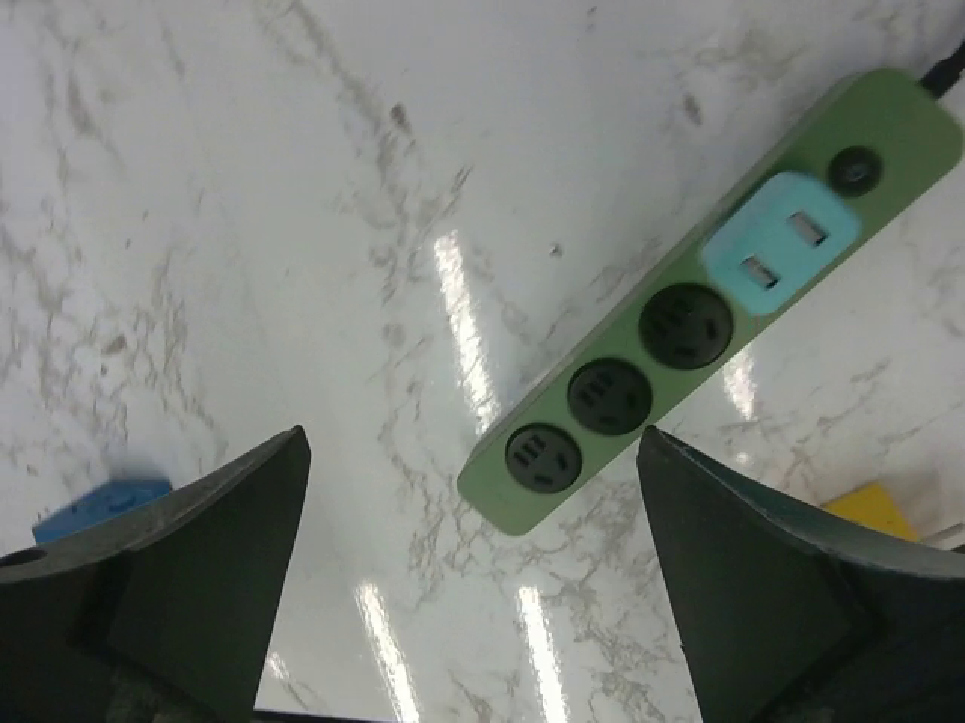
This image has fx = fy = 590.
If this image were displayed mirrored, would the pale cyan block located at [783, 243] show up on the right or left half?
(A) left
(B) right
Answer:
A
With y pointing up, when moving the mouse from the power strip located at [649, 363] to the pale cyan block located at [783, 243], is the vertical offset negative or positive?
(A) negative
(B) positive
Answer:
B
